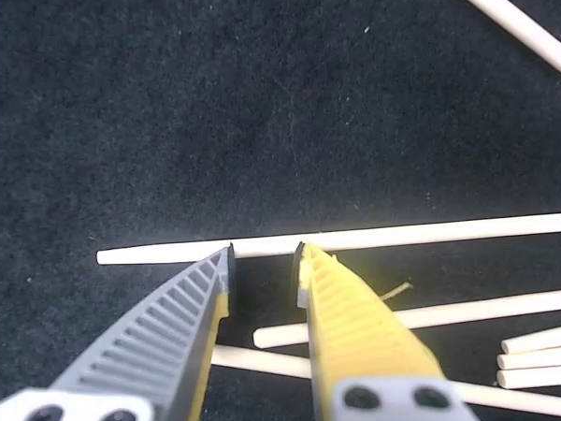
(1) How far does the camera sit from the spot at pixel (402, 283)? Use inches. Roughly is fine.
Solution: approx. 5 inches
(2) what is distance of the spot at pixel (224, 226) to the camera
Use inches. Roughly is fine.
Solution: approx. 5 inches
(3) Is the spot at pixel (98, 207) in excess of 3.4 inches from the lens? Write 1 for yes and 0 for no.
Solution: 1
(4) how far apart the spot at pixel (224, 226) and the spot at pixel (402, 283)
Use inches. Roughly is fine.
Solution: approx. 2 inches
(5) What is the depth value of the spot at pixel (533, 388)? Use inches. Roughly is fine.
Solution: approx. 6 inches
